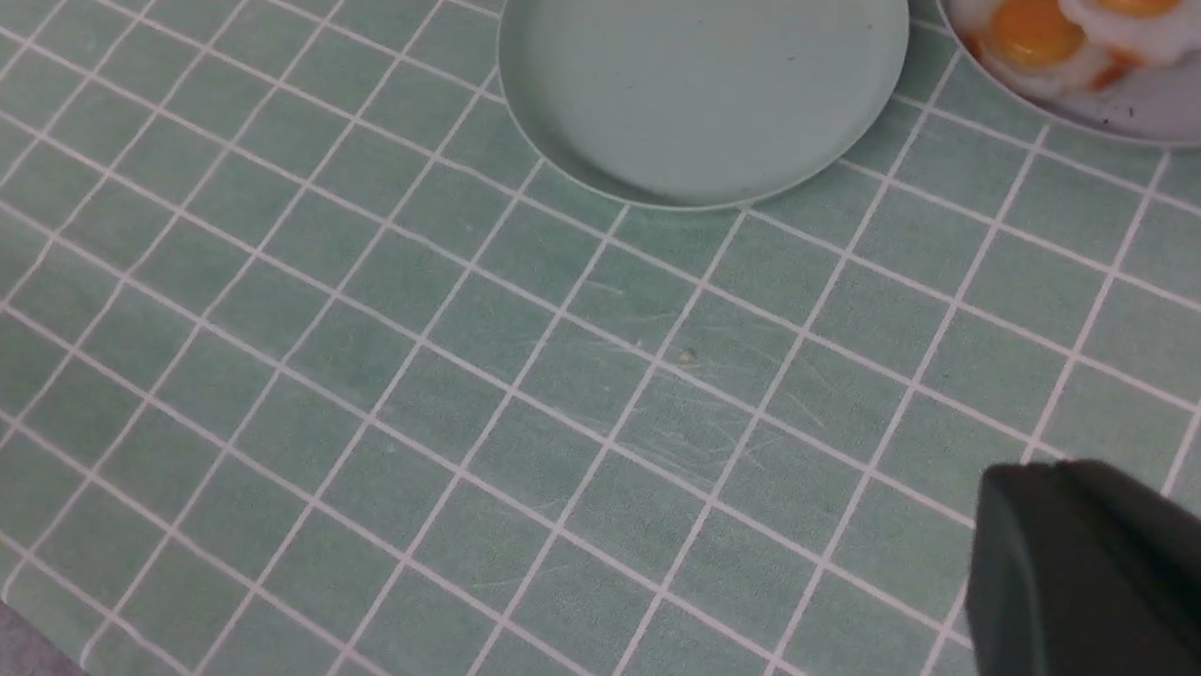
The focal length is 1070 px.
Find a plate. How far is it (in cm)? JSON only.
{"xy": [704, 30], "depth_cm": 50.8}
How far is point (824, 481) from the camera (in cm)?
41.7
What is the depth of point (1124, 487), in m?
0.102
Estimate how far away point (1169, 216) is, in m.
0.439
